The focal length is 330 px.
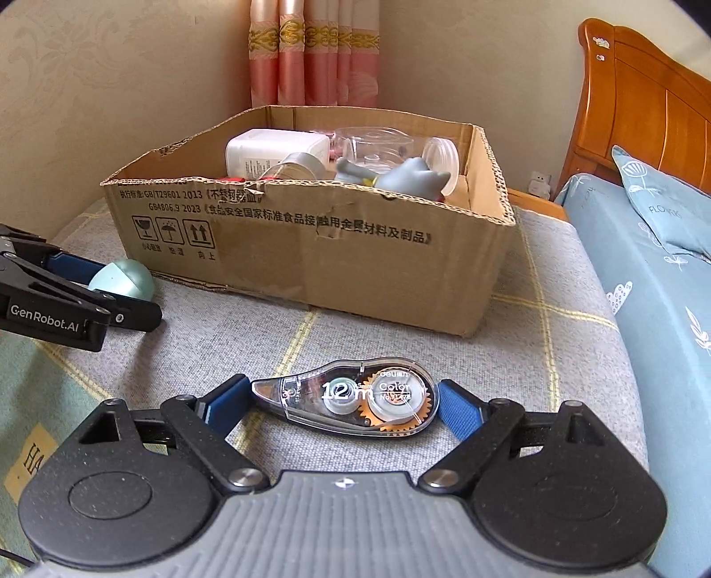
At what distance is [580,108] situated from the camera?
0.754m

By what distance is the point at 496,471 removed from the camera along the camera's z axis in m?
0.055

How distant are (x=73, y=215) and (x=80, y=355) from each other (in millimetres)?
263

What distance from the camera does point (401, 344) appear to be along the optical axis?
179 millimetres

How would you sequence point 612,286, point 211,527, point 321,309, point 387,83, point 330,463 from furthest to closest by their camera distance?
point 387,83, point 612,286, point 321,309, point 330,463, point 211,527

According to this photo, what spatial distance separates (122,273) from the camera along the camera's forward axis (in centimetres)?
17.9

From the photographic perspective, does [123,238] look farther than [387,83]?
No

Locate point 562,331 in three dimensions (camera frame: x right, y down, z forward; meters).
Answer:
(0.146, 0.018, 0.188)

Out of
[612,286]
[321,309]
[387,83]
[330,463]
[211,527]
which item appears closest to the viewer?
[211,527]

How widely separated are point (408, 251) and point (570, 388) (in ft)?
0.413

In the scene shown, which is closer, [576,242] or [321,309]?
[321,309]

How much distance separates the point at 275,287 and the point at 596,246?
863mm

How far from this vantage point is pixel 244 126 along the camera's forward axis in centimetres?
31.1

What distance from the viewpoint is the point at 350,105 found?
2.596 feet

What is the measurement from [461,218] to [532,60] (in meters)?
1.220

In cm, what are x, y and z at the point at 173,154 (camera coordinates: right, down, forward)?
(-14.4, -12.6, 23.0)

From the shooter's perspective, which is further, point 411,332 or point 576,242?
point 576,242

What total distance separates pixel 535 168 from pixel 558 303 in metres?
1.167

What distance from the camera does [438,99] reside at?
101.1cm

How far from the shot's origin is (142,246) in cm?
19.8

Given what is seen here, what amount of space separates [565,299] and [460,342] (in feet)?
0.362

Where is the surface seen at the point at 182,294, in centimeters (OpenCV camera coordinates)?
(-10.9, -0.7, 20.3)

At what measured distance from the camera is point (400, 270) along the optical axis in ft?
0.517
